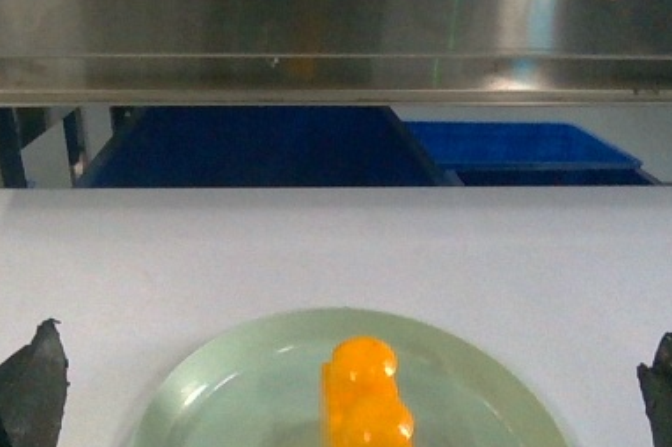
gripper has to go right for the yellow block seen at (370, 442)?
yes
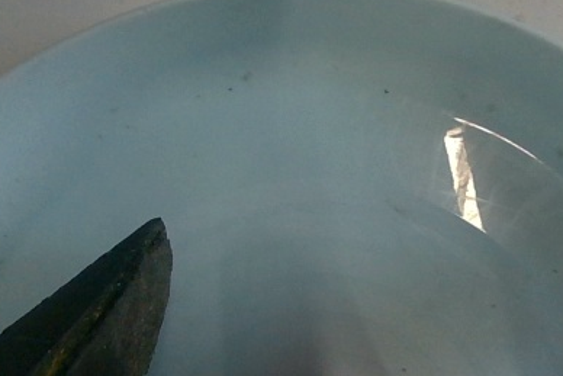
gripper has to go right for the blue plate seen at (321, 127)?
no
